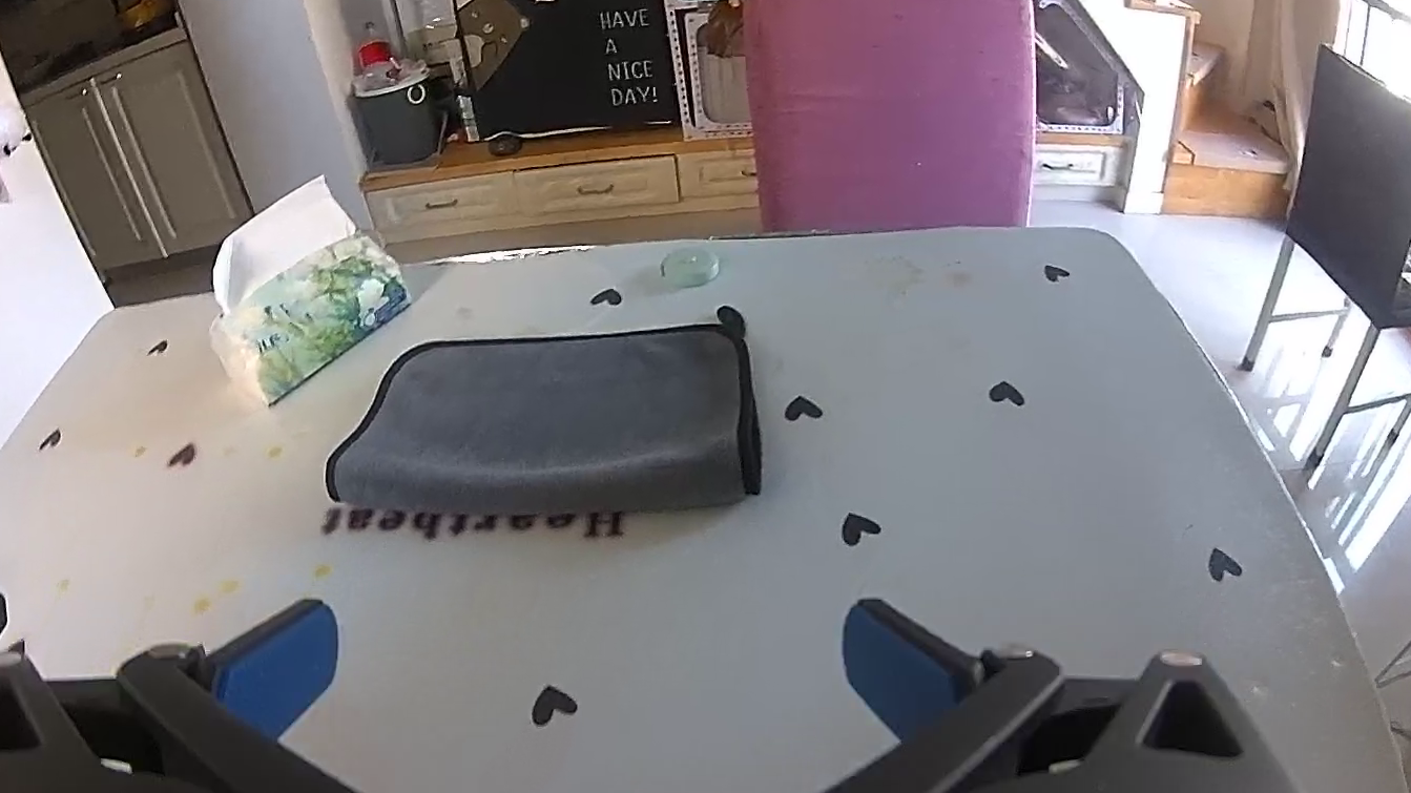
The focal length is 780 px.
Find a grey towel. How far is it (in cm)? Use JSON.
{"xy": [611, 420], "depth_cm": 54.9}
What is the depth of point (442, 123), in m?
2.331
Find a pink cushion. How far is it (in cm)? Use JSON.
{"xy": [892, 98], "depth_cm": 170.5}
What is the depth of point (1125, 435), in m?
0.467
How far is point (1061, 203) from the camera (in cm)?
207.5
